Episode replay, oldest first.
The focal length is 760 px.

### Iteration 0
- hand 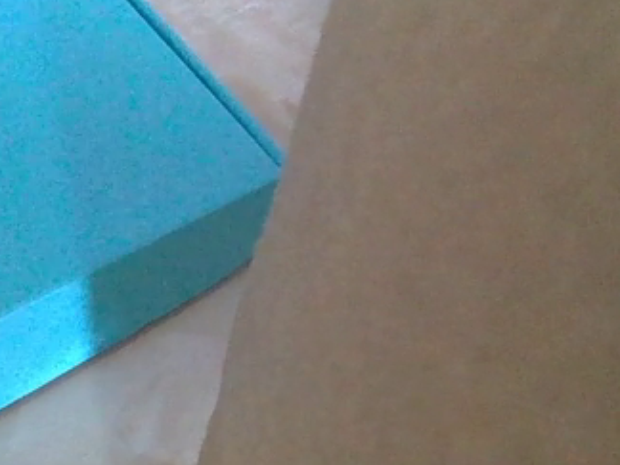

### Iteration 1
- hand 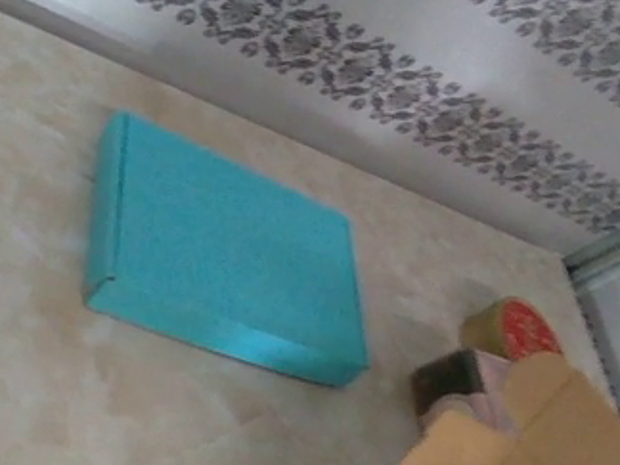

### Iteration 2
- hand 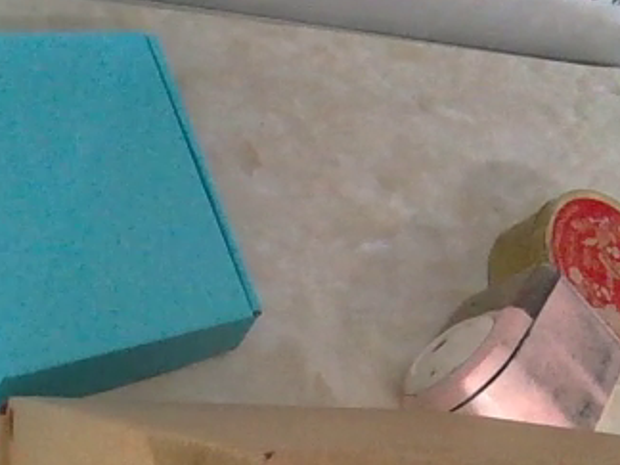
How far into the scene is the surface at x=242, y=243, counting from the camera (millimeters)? 325 millimeters
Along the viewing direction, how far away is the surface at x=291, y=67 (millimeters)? 393 millimeters
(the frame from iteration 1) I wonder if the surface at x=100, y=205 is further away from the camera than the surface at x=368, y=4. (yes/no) No
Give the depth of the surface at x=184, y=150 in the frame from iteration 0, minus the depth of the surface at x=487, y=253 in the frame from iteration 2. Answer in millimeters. -233 millimeters
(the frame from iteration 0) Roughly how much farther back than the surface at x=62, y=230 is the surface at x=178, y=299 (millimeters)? 29 millimeters
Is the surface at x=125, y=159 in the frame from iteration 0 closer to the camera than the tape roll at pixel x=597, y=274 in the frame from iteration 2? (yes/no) Yes
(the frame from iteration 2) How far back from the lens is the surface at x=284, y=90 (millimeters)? 382 millimeters
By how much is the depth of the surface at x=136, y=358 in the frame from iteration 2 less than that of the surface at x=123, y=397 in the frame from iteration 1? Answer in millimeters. 148 millimeters
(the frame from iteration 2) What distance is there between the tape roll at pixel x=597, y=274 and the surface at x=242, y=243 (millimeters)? 177 millimeters
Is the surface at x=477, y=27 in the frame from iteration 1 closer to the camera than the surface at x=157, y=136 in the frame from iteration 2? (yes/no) No
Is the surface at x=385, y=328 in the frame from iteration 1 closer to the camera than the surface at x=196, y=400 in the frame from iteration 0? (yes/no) No
